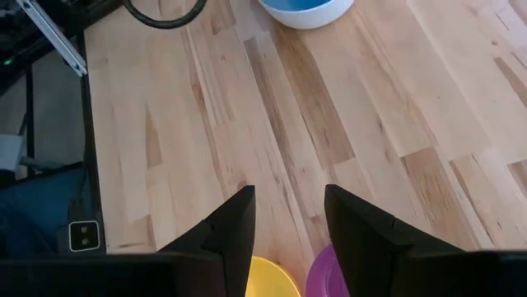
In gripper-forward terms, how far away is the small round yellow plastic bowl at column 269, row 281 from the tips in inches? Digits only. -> 5.9
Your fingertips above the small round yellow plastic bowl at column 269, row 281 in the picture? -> yes
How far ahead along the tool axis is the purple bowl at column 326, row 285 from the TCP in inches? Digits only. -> 5.4
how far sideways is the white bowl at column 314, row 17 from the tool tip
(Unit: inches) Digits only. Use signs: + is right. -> 1.8
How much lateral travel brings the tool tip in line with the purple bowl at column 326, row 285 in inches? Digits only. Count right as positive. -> 2.1
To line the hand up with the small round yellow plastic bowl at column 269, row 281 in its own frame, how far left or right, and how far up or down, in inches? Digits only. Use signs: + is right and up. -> (-0.4, -8.1)
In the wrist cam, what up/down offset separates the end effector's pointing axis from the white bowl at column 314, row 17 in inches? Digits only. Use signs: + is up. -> 3.8
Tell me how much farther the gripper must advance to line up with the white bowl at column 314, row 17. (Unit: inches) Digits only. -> 11.1
